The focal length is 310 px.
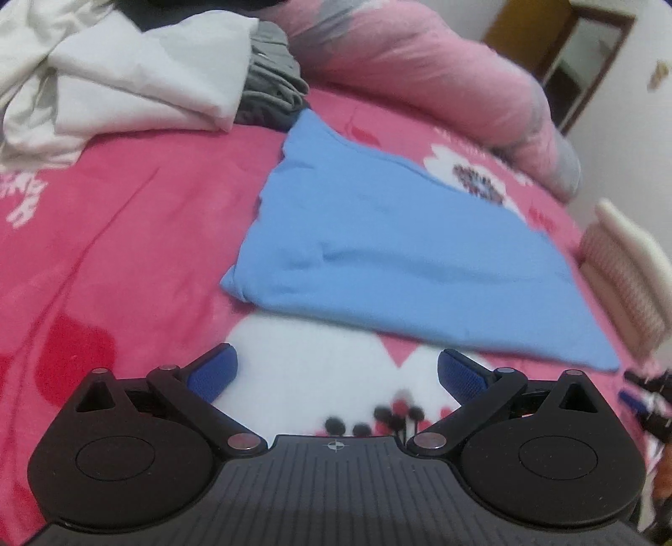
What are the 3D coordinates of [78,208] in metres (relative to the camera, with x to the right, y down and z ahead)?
(-0.165, -0.044, 0.148)

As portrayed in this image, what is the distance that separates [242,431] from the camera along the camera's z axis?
6.4 centimetres

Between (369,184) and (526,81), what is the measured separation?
2.363 feet

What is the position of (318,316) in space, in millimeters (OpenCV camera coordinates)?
(-10, 22, 171)

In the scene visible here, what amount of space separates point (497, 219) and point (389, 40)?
383 millimetres

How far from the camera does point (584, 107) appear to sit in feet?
4.570

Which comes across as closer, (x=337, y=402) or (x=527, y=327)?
(x=337, y=402)

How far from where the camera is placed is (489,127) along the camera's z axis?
0.664m

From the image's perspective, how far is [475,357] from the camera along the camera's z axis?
0.681 feet

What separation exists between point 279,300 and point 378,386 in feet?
0.227

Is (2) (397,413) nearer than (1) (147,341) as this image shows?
No

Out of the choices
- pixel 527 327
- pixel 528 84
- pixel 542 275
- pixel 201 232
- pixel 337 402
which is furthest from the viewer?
pixel 528 84

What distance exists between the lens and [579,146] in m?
1.450

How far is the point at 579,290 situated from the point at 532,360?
0.337m

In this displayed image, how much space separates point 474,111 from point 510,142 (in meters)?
0.208

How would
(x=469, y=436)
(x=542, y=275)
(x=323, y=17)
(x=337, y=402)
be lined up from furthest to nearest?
(x=323, y=17) > (x=542, y=275) > (x=337, y=402) > (x=469, y=436)

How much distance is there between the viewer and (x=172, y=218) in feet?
0.593

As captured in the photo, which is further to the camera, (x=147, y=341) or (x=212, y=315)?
(x=212, y=315)

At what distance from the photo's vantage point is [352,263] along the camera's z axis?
0.208 metres

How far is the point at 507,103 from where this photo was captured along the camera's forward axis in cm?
60.5

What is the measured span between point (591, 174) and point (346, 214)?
1.959 metres

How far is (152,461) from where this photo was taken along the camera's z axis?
0.048m

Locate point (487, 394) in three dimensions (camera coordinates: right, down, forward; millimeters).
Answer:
(43, 33, 78)
